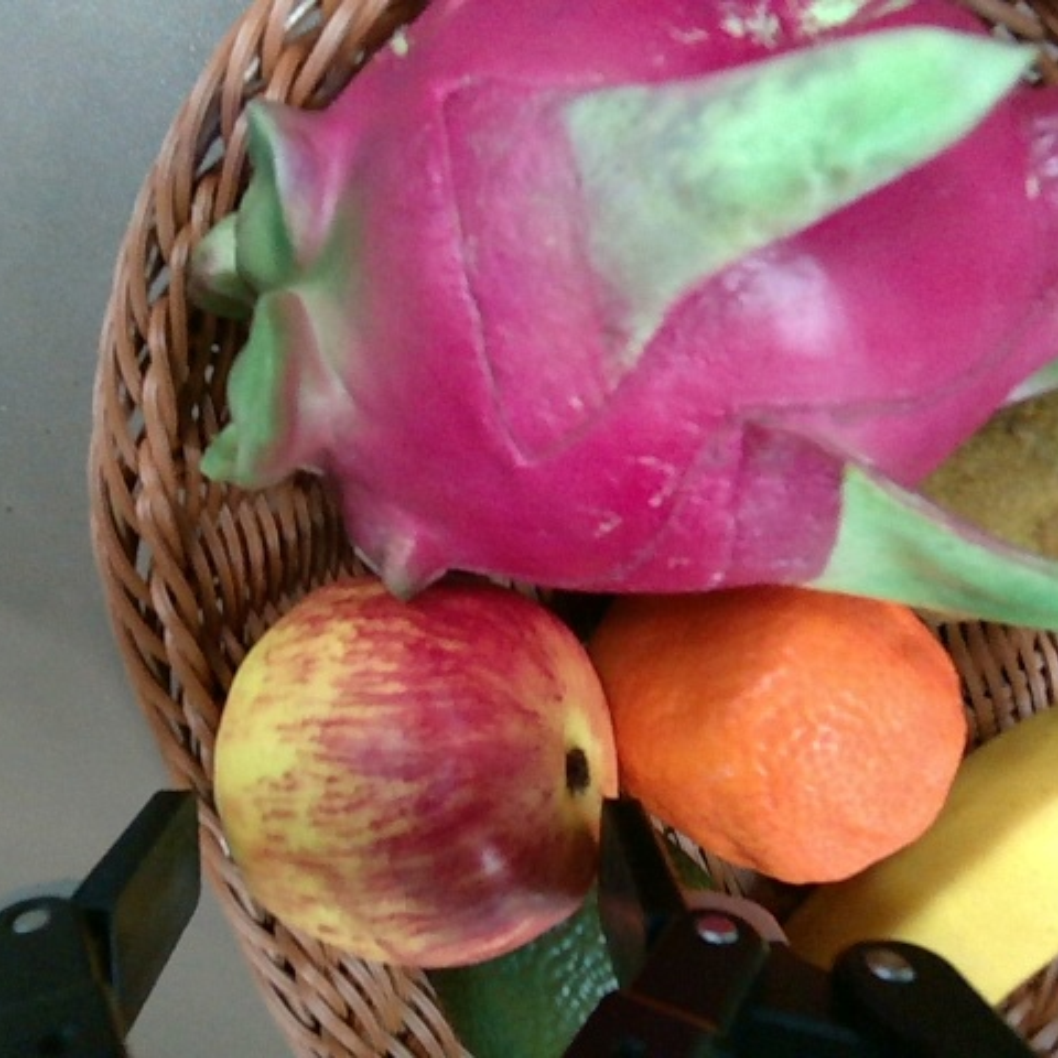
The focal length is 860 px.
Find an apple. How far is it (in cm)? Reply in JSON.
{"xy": [411, 772], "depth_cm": 13.0}
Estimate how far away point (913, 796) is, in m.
0.153
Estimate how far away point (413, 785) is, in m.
0.129
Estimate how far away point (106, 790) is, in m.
0.228
